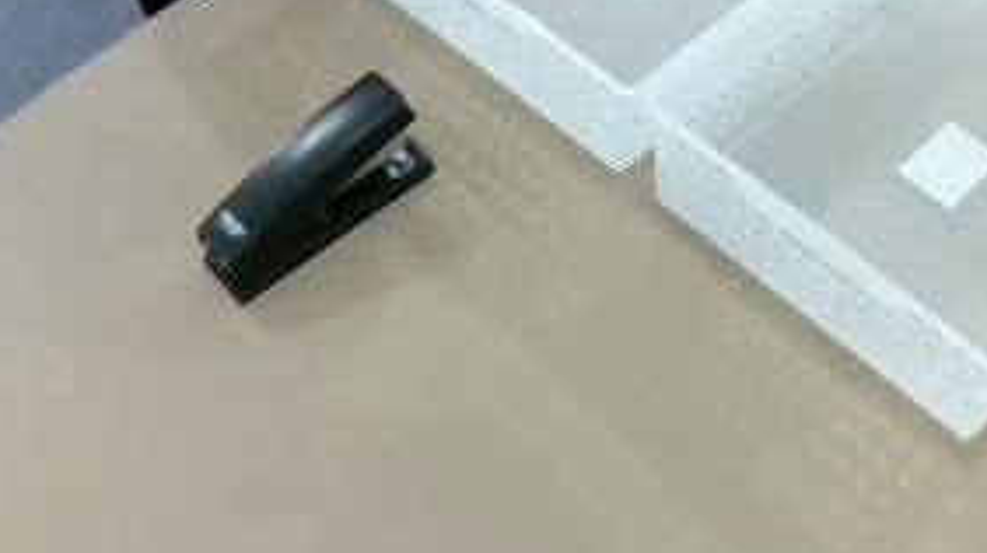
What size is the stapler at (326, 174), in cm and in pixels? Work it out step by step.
True span ≈ 11.7 cm
Opposite edges: (203, 263), (410, 115)
Span in pixels = √((410 - 203)² + (263 - 115)²) = 254 px
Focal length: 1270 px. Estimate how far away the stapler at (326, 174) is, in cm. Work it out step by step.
Depth = focal length × true span / span in pixels = 1270 × 11.7 / 254 = 58.5 cm
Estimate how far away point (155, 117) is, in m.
0.631
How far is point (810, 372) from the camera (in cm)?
57.9
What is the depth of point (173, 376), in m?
0.557
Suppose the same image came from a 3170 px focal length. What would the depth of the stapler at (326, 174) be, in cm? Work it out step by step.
Depth = focal length × true span / span in pixels = 3170 × 11.7 / 254 = 146.0 cm
